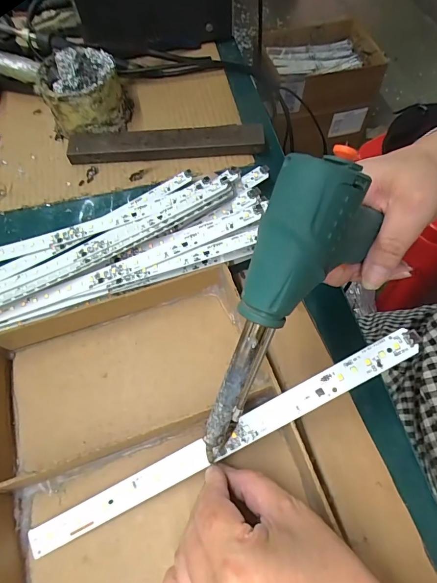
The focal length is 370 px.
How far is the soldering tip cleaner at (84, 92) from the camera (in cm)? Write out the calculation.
Endpoints: (37, 92), (127, 92)
True span: about 9.7 cm
Apparent span = 127 - 37 = 90 px
Distance from the camera = focal length * true span / apparent span = 370 * 9.7 / 90 = 39.9 cm
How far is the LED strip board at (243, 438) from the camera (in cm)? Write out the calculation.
Endpoints: (29, 548), (413, 339)
True span: about 28.8 cm
Apparent span = sqrt((413 - 29)^2 + (548 - 339)^2) = 437 px
Distance from the camera = focal length * true span / apparent span = 370 * 28.8 / 437 = 24.4 cm
